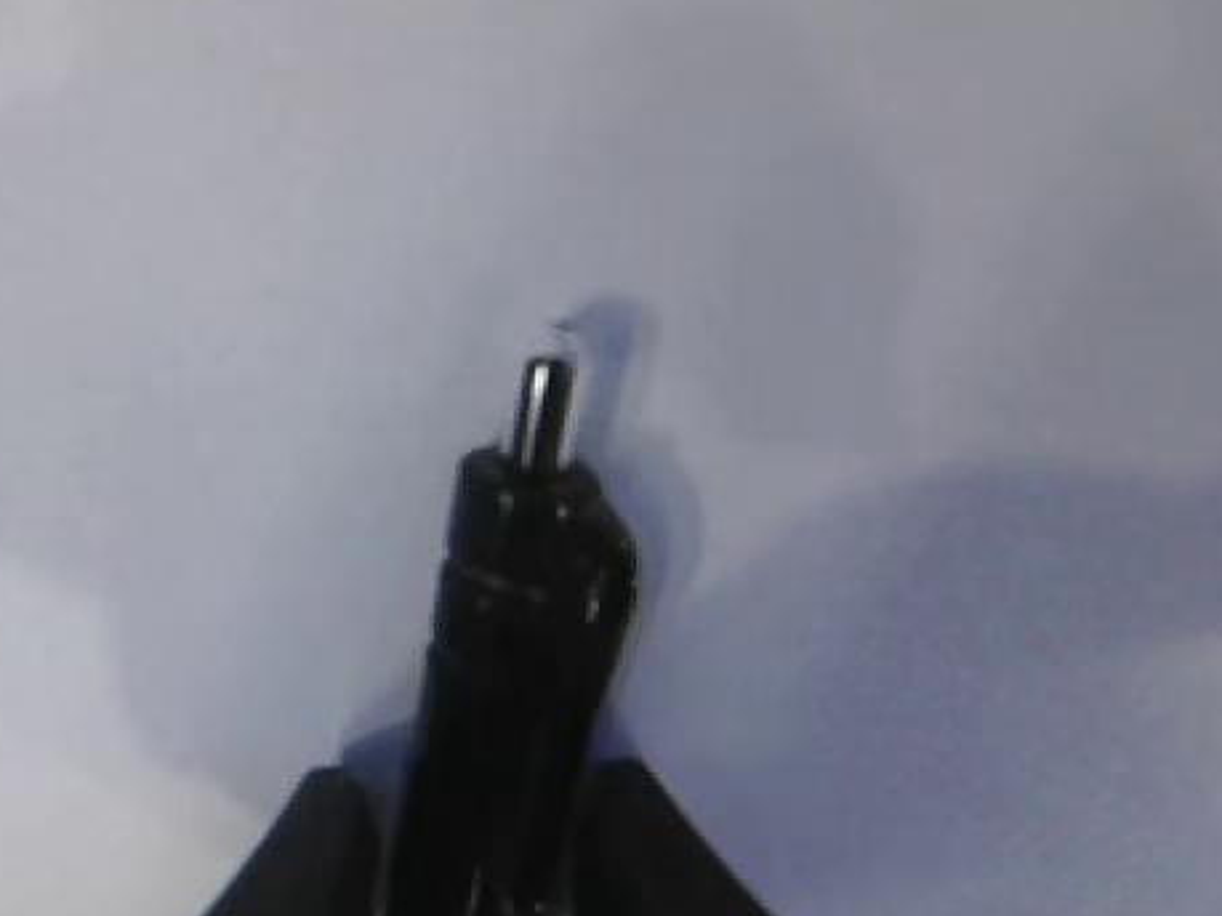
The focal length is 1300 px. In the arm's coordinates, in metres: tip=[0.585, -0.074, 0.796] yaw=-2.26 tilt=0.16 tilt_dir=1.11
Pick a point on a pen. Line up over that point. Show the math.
Pen: pixel (539, 568)
Spot straight below the gripper: (464, 803)
Error right in the image ≈ 0.007 m
Error up in the image ≈ 0.031 m
Image right, in the arm's axes = (cos(yaw), sin(yaw)) = (cos(-2.26), sin(-2.26)) = (-0.636, -0.772)
Image up, in the arm's axes = (-sin(yaw), cos(yaw)) = (0.772, -0.636)
Move = error right · image right + error up · image up = 0.007 · (-0.636, -0.772) + 0.031 · (0.772, -0.636) = (0.019, -0.025) m
Goal = tip + move = (0.585, -0.074) + (0.019, -0.025) = (0.604, -0.099) m
Distance to move = √(0.019² + (-0.025)²) = 0.031 m
Lined up already (within 0.02 m)? 0.031 ≥ 0.02, so no
